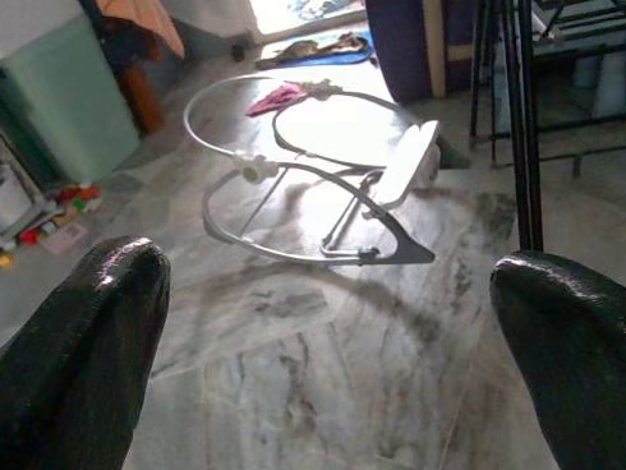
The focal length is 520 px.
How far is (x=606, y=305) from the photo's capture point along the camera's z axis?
0.074 m

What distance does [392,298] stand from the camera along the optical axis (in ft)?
3.770

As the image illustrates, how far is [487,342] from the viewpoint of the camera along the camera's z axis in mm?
1009

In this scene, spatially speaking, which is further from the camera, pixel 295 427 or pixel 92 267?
pixel 295 427

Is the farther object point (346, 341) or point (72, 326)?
point (346, 341)

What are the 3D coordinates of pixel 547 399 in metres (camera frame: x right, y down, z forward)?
(0.038, 0.027, 0.085)

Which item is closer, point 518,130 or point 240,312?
point 518,130

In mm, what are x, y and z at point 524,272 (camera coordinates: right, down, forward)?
(36, 6, 89)

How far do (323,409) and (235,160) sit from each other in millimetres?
568

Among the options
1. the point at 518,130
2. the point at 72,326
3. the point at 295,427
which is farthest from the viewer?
the point at 295,427

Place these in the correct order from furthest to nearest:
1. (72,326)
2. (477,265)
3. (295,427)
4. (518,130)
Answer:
(477,265)
(295,427)
(518,130)
(72,326)

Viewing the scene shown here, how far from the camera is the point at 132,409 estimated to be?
8.4 centimetres

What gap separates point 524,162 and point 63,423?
84.5 cm

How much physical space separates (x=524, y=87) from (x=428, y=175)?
41.9cm

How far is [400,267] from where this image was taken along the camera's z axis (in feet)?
3.981

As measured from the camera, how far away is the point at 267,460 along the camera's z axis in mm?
918

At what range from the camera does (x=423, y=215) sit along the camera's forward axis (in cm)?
134.1

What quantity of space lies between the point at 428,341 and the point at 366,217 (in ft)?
1.130

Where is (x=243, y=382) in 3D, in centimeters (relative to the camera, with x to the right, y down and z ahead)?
(-14.4, 30.3, 106.0)

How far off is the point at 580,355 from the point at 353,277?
1.149 m

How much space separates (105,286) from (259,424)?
971mm

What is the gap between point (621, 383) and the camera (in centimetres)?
6.8

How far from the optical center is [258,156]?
116.4 centimetres
